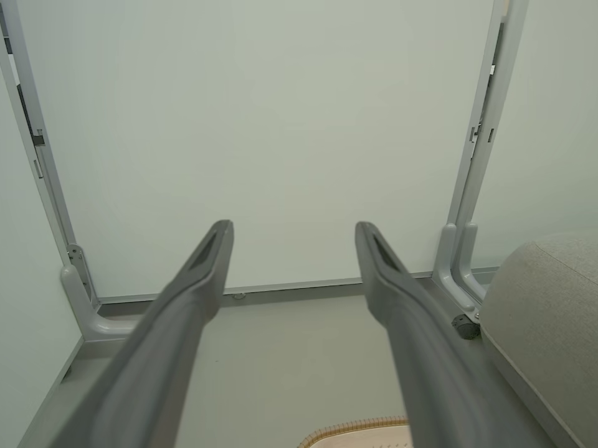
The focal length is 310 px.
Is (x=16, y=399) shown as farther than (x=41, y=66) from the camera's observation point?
No

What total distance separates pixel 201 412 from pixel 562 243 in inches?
29.75

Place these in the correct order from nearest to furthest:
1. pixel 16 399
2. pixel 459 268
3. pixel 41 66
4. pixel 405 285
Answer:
pixel 405 285 < pixel 16 399 < pixel 41 66 < pixel 459 268

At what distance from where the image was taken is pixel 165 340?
0.065 meters

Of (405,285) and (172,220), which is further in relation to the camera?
(172,220)

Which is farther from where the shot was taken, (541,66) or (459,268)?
(459,268)

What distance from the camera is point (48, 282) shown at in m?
0.534

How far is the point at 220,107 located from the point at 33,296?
19.28 inches

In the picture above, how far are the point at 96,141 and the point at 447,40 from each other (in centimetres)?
78.2

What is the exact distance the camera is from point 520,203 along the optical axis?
2.889ft

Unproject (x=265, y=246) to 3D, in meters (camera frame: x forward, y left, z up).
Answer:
(0.788, 0.086, -0.057)

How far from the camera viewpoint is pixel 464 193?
2.761ft

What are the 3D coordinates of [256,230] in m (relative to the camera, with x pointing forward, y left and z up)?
(0.764, 0.104, -0.017)

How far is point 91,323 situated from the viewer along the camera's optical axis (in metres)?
0.634

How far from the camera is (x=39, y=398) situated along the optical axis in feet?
1.621

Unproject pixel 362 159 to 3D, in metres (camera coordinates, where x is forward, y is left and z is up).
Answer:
(0.738, -0.154, 0.155)

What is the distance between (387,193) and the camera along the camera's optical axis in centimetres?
79.1

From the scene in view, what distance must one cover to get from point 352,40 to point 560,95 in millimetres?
567

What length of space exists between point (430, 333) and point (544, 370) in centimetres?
62.9

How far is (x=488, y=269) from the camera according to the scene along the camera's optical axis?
3.173ft

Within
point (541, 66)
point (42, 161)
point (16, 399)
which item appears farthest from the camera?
point (541, 66)

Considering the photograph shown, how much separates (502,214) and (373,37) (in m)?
0.618

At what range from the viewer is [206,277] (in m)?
0.078
